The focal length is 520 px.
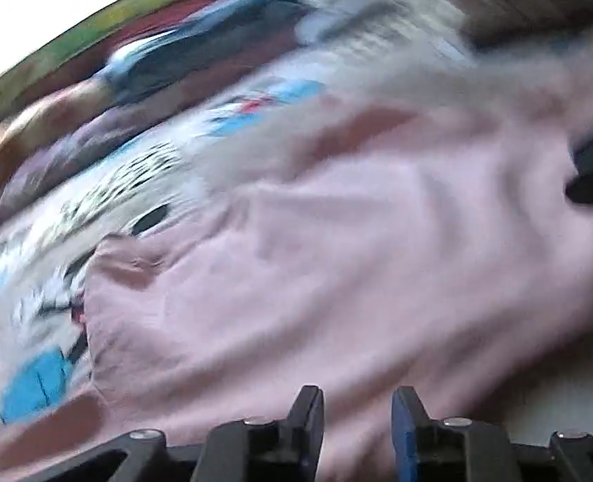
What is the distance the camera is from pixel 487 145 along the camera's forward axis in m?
0.367

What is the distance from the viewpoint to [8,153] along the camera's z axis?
131.8 centimetres

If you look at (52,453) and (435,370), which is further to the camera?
(52,453)

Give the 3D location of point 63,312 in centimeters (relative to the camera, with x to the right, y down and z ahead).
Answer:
(-22.9, 6.5, 47.1)

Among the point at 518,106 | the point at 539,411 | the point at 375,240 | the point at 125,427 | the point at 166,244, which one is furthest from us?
the point at 166,244

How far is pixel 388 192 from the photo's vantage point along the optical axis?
35.6 cm

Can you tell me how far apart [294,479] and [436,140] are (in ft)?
1.191

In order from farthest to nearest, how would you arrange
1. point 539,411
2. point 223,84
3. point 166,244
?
point 223,84, point 166,244, point 539,411

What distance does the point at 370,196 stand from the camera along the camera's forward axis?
362 millimetres

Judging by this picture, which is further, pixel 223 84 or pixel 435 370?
pixel 223 84

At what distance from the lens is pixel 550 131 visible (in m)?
0.343

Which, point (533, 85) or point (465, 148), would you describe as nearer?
point (465, 148)

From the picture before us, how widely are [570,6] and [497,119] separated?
260 mm

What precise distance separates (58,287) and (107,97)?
0.959m

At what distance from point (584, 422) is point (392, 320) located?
10.5 cm

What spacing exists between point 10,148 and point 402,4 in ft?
3.674

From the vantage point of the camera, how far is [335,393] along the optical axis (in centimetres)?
20.8

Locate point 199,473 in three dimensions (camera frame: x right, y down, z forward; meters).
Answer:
(-0.017, 0.038, 0.079)

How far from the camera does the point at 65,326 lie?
0.435 m

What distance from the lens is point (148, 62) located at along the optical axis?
4.259 feet

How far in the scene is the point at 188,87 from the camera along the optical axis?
1308mm

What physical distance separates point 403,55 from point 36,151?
106.8cm

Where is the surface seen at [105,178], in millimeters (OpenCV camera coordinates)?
(-385, -127, 997)
